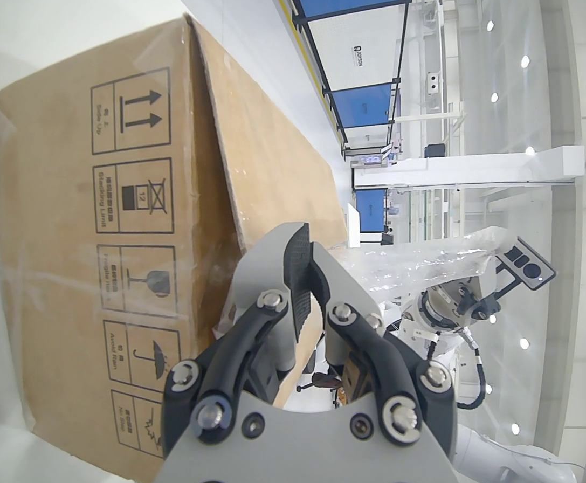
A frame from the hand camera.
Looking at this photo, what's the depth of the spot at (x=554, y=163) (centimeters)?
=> The spot at (x=554, y=163) lies at roughly 343.8 centimeters from the camera.
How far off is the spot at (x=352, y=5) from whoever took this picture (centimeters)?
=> The range from the camera to the spot at (x=352, y=5) is 236.3 centimeters.
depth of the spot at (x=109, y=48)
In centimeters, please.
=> The range from the camera to the spot at (x=109, y=48) is 11.9 centimeters.
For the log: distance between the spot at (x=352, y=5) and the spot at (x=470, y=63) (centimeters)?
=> The spot at (x=352, y=5) and the spot at (x=470, y=63) are 433.6 centimeters apart.
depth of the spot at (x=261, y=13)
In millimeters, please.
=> The spot at (x=261, y=13) lies at roughly 1890 millimeters from the camera.
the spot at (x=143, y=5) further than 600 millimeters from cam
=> no
